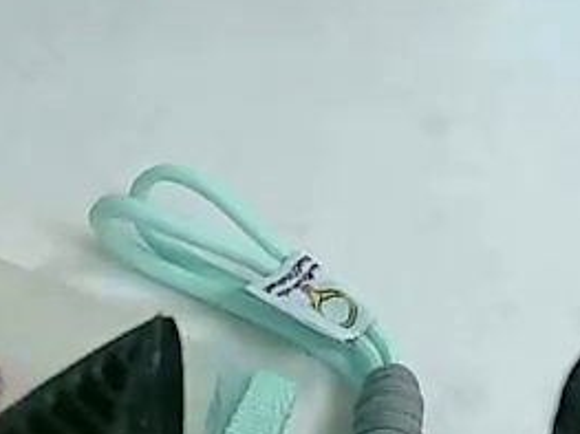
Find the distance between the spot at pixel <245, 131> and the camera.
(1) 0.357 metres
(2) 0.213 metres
1
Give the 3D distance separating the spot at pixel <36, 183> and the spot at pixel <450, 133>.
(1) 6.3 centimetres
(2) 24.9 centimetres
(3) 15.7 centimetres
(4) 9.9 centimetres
3
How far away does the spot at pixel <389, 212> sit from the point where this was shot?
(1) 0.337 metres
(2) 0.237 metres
1
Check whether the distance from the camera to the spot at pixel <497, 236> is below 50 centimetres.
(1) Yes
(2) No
1
